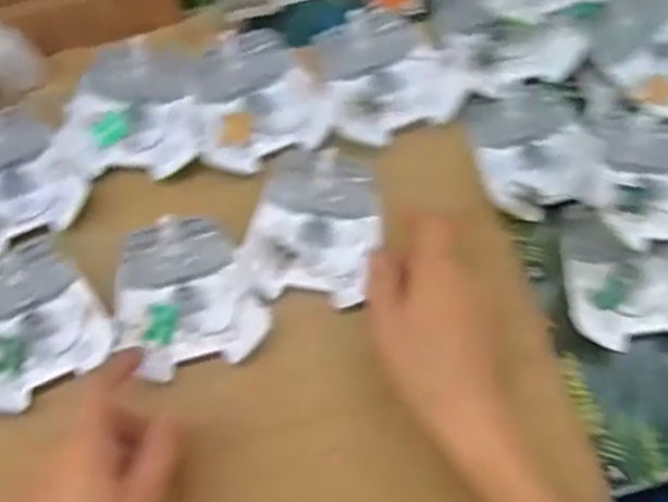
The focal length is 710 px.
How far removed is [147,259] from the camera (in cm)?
49.1

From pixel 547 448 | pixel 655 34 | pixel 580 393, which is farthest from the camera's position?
pixel 655 34

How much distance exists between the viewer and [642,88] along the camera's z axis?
20.66 inches

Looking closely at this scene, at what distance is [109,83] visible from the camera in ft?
1.730

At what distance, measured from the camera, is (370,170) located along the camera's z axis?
20.36 inches

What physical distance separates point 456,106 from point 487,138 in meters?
0.039

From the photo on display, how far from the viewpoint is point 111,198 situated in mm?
497

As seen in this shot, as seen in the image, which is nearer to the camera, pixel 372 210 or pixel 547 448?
pixel 547 448

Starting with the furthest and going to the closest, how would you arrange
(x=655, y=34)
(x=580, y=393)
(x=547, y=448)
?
(x=655, y=34) → (x=580, y=393) → (x=547, y=448)

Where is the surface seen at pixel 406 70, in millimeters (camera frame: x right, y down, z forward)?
(54, -135, 549)

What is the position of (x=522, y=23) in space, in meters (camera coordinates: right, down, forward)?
(0.142, -0.170, 0.553)

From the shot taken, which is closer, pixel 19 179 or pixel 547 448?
pixel 547 448

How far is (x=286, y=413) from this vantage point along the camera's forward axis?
46.2cm

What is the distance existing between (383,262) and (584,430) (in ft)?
0.577

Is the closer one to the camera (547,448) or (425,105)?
(547,448)

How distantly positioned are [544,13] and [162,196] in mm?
314

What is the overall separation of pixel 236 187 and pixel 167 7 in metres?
0.169

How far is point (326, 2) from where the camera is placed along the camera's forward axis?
1.948ft

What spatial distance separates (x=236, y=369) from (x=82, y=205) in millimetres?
162

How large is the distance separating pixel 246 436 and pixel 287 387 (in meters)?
0.042

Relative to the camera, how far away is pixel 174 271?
494 millimetres

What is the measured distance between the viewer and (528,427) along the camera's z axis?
0.426m

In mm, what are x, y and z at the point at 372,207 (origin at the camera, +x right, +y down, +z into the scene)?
(27, -30, 513)
